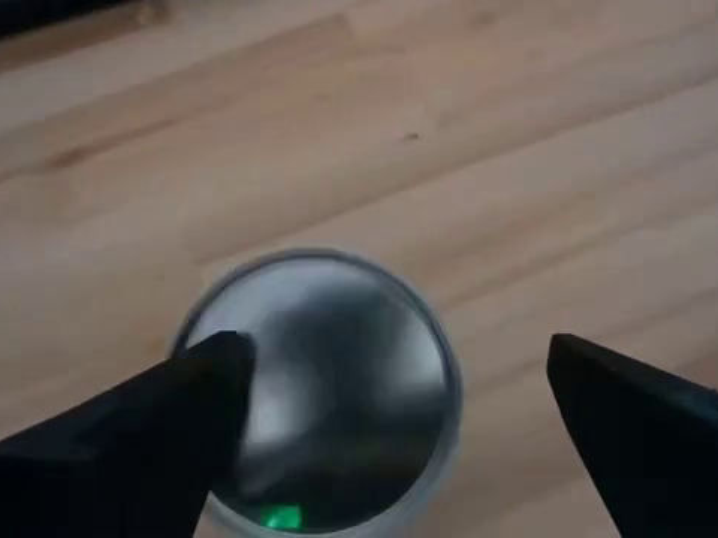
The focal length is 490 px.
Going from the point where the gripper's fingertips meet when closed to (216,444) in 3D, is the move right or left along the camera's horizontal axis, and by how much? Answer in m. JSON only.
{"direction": "left", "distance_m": 0.037}

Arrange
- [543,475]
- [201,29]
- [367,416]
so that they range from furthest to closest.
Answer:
[201,29] > [543,475] > [367,416]

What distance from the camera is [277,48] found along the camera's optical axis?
0.23m

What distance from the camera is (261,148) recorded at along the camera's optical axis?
0.22m

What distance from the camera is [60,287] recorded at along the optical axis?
8.03 inches

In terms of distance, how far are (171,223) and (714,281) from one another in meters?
0.24

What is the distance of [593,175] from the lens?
22.4cm

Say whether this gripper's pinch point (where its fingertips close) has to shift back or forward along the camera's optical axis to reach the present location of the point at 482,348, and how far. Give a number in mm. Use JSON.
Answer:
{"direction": "forward", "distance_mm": 100}

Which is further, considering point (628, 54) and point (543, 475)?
point (628, 54)

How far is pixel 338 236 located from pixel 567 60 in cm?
14.0

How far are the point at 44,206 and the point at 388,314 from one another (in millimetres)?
179

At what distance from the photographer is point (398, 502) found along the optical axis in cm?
10.0

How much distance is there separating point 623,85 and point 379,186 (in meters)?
0.13

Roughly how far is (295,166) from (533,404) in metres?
0.15

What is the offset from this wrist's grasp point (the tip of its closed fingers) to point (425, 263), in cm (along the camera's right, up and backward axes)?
(1.9, 2.2, -10.4)

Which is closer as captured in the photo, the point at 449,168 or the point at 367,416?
the point at 367,416

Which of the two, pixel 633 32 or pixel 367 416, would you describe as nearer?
pixel 367 416

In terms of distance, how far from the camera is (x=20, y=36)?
0.722ft

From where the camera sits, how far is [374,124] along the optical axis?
0.22m

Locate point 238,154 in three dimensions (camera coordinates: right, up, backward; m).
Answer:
(-0.054, 0.051, -0.217)

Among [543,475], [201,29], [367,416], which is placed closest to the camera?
[367,416]

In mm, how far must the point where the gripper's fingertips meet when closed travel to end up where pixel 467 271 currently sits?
113

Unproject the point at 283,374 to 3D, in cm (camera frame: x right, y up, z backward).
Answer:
(-1.7, -2.3, -10.6)

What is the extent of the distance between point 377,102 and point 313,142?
0.04 m

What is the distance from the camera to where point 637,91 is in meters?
0.23

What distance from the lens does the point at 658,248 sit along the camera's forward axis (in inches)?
8.65

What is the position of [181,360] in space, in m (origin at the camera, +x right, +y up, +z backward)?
(-0.031, -0.016, -0.086)
